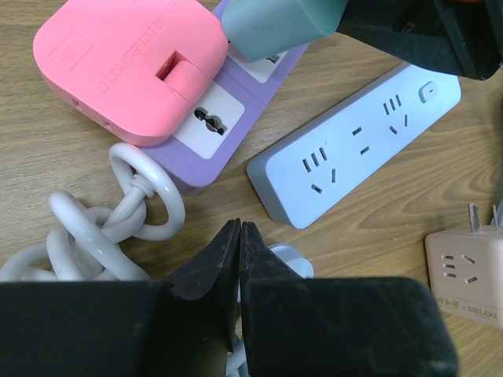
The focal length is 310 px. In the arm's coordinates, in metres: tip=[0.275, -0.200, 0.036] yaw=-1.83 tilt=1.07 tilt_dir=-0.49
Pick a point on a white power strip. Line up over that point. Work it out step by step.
White power strip: at (299, 177)
Spot straight below the gripper: (224, 227)
Offset right in the image ≈ 0.031 m
Offset up in the image ≈ 0.026 m
Image right, in the arm's axes = (cos(yaw), sin(yaw)) = (cos(-1.83), sin(-1.83)) = (-0.256, -0.967)
Image up, in the arm's axes = (-sin(yaw), cos(yaw)) = (0.967, -0.256)
Move = offset right · image right + offset up · image up = 0.031 · (-0.256, -0.967) + 0.026 · (0.967, -0.256) = (0.017, -0.037) m
Goal = tip + move = (0.275, -0.200) + (0.017, -0.037) = (0.292, -0.237) m
Distance to move = √(0.017² + (-0.037)²) = 0.041 m
Lined up before moving (within 0.02 m)? 0.041 ≥ 0.02, so no
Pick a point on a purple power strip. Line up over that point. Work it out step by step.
Purple power strip: at (192, 172)
Spot straight below the gripper: (224, 227)
Offset right in the image ≈ -0.026 m
Offset up in the image ≈ 0.024 m
Image right, in the arm's axes = (cos(yaw), sin(yaw)) = (cos(-1.83), sin(-1.83)) = (-0.256, -0.967)
Image up, in the arm's axes = (-sin(yaw), cos(yaw)) = (0.967, -0.256)
Move = offset right · image right + offset up · image up = -0.026 · (-0.256, -0.967) + 0.024 · (0.967, -0.256) = (0.030, 0.019) m
Goal = tip + move = (0.275, -0.200) + (0.030, 0.019) = (0.305, -0.181) m
Distance to move = √(0.030² + 0.019²) = 0.036 m
Lined up before moving (within 0.02 m)? 0.036 ≥ 0.02, so no
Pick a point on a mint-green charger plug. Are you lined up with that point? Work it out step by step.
Mint-green charger plug: at (262, 27)
Spot straight below the gripper: (224, 227)
Offset right in the image ≈ -0.006 m (measured parallel to the ground, though from here the point appears right of the landing spot)
Offset up in the image ≈ 0.077 m
Image right, in the arm's axes = (cos(yaw), sin(yaw)) = (cos(-1.83), sin(-1.83)) = (-0.256, -0.967)
Image up, in the arm's axes = (-sin(yaw), cos(yaw)) = (0.967, -0.256)
Move = offset right · image right + offset up · image up = -0.006 · (-0.256, -0.967) + 0.077 · (0.967, -0.256) = (0.076, -0.014) m
Goal = tip + move = (0.275, -0.200) + (0.076, -0.014) = (0.351, -0.214) m
Distance to move = √(0.076² + (-0.014)²) = 0.077 m
Lined up (within 0.02 m)? 0.077 ≥ 0.02, so no
